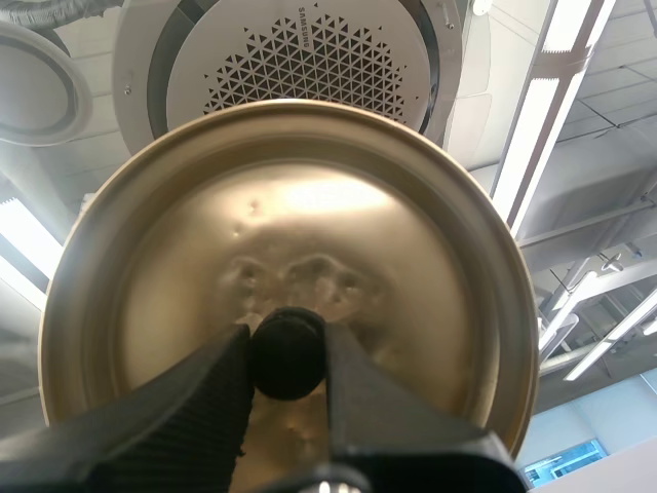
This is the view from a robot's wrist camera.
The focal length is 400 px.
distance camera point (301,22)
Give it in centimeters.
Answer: 108.6 centimetres.
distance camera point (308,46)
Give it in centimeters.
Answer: 113.6 centimetres.
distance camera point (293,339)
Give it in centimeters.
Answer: 12.2 centimetres.
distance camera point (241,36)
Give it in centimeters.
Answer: 107.4 centimetres.
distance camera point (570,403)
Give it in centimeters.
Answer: 496.2 centimetres.
